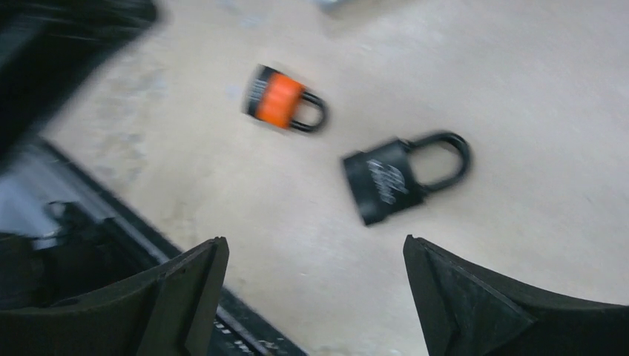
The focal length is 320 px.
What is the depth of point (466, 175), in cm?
22.4
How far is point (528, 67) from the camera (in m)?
0.22
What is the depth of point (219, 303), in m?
0.33
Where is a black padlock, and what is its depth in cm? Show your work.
Location: (387, 190)
Opposite edges: (352, 193), (468, 149)
Size in the image = sqrt((468 - 352)**2 + (193 - 149)**2) = 124 px
Physical size ~ 8.6 cm
Depth = focal length * physical size / size in the image = 320 * 8.6 / 124 = 22.2 cm
